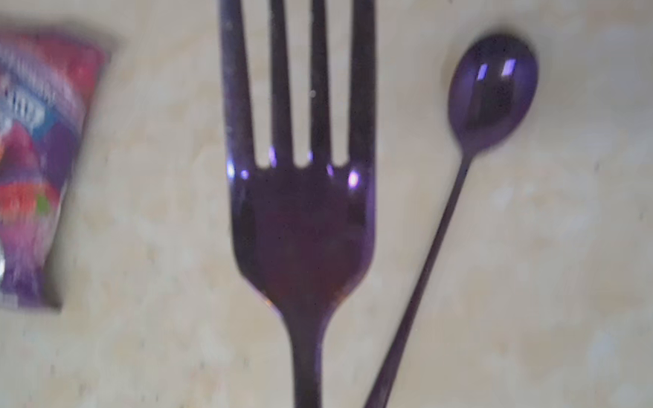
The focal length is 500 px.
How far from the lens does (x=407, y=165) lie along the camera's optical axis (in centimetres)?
26.3

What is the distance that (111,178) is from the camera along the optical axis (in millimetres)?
289

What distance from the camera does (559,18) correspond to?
0.832 ft

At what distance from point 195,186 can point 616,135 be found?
218 mm

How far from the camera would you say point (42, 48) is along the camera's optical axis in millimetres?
279

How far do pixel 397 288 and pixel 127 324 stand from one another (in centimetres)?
15.4

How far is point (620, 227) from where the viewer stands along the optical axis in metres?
0.243

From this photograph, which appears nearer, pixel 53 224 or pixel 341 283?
pixel 341 283

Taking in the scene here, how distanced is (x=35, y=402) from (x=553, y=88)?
33.1 cm

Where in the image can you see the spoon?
(490, 95)

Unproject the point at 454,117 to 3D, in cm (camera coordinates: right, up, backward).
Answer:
(6.4, 4.0, -25.2)

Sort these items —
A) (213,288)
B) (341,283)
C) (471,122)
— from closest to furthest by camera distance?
1. (341,283)
2. (471,122)
3. (213,288)

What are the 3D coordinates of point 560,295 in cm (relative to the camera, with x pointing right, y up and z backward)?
(11.4, -4.2, -24.5)

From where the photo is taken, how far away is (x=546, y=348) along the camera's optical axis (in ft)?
0.804

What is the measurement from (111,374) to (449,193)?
8.29 inches

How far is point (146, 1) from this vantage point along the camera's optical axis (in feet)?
0.958

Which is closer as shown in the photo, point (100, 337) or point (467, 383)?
point (467, 383)

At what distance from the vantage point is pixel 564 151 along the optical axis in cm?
24.9
